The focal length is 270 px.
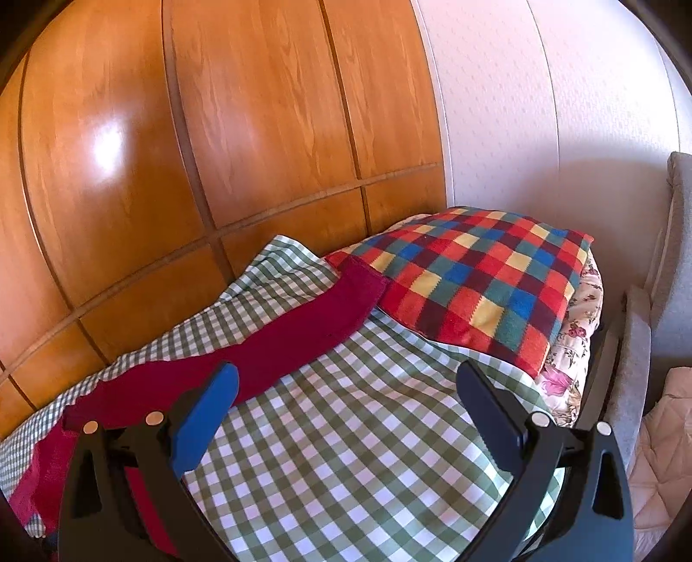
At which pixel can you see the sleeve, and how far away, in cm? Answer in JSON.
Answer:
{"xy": [298, 328], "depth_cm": 39.6}

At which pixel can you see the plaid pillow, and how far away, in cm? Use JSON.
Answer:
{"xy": [480, 289], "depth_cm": 32.2}

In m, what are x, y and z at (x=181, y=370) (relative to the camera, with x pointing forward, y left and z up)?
(0.349, 0.265, -0.132)

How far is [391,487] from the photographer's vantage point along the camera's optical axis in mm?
191

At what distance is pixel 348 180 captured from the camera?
2.123ft

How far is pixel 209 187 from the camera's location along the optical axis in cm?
46.2

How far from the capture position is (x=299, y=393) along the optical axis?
0.311 metres

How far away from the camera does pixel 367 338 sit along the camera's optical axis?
372mm

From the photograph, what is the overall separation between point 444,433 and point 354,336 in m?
0.196

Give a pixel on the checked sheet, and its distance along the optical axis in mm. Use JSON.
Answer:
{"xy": [368, 454], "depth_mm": 227}

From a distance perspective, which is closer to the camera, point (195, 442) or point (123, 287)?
point (195, 442)

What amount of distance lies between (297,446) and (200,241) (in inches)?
17.48

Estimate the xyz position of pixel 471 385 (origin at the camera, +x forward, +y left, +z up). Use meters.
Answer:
(0.089, -0.047, -0.037)

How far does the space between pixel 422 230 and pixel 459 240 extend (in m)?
0.101

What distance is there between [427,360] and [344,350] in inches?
4.49

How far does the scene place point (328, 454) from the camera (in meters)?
0.234

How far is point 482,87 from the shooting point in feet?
1.862

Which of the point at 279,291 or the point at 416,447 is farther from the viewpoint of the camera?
the point at 279,291

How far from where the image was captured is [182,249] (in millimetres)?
472

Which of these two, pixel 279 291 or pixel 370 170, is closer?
pixel 279 291
